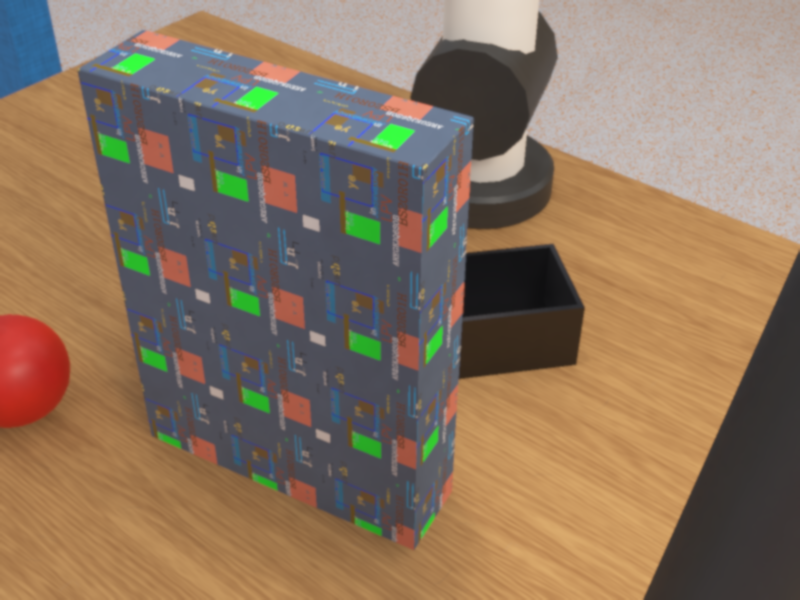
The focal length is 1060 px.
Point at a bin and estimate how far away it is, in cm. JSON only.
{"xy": [518, 331], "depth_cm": 79.4}
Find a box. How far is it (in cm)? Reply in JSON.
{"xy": [289, 272], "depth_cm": 59.3}
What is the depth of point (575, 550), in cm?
69.1
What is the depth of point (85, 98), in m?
0.592
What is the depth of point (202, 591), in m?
0.665
